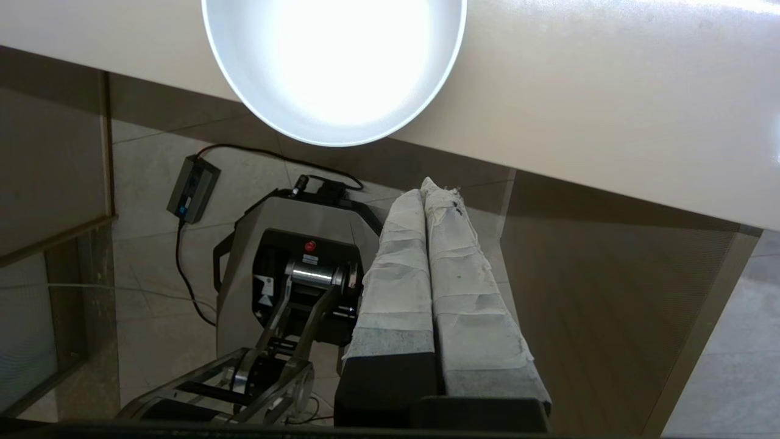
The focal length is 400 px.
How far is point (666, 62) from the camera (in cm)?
20.4
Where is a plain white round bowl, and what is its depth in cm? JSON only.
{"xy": [337, 64], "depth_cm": 21.0}
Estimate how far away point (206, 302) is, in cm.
151.5
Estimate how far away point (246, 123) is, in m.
1.234
